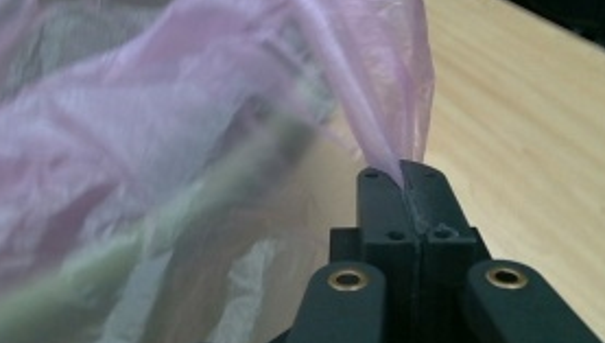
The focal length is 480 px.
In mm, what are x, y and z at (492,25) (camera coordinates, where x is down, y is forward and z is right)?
(-165, 509, 214)

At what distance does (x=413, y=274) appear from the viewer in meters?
0.078

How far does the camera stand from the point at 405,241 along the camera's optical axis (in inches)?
3.05

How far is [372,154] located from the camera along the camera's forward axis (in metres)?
0.126

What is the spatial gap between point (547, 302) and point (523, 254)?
26.4 cm

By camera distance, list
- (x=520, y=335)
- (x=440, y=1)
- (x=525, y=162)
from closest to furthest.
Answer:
(x=520, y=335) → (x=525, y=162) → (x=440, y=1)

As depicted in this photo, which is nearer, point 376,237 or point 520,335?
point 520,335

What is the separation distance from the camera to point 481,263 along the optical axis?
2.81 inches

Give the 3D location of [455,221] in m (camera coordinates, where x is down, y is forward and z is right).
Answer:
(0.009, 0.083, 0.028)

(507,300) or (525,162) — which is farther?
(525,162)

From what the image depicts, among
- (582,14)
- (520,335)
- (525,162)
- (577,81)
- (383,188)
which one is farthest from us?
(582,14)

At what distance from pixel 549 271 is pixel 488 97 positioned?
0.188m

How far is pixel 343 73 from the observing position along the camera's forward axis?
139mm

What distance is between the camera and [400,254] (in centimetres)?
7.7

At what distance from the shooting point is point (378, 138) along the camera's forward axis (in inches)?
4.97

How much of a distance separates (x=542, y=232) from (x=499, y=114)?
0.130 meters

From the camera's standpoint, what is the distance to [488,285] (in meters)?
0.066

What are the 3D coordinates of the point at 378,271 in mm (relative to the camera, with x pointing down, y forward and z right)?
(15, 70, 12)

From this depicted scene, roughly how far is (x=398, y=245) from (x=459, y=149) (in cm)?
31.8

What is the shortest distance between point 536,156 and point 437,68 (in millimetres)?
144

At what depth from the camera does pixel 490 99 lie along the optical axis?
1.360 feet

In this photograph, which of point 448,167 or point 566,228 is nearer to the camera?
point 566,228
